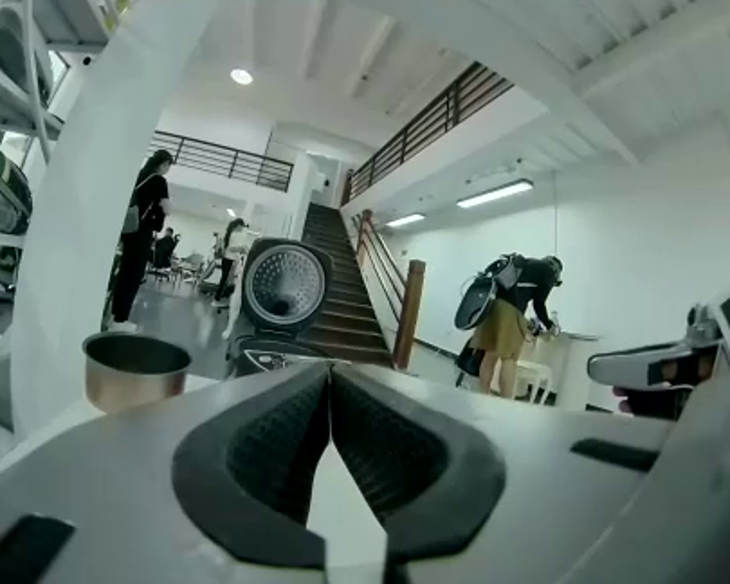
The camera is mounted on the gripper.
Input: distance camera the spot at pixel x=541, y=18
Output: Its depth is about 102.2 centimetres.
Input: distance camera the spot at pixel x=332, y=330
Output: Its depth is about 328.5 centimetres.
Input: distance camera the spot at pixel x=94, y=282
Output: Its depth is about 65.3 centimetres.
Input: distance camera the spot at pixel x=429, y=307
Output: Its depth is about 466.2 centimetres.
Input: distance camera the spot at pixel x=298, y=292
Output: Its depth is about 78.2 centimetres.
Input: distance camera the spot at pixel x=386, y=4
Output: Its depth is about 96.8 centimetres.
